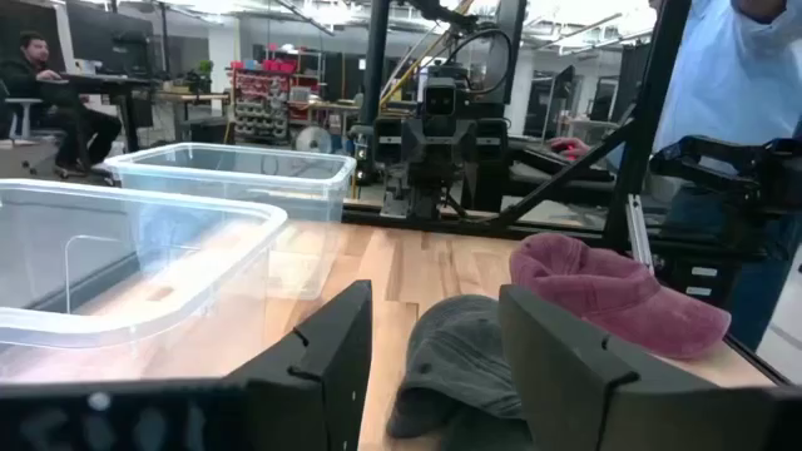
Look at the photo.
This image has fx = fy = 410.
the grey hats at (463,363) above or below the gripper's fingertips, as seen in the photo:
below
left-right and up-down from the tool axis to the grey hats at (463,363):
3.5 cm right; 15.2 cm down
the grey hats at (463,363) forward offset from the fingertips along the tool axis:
16.6 cm
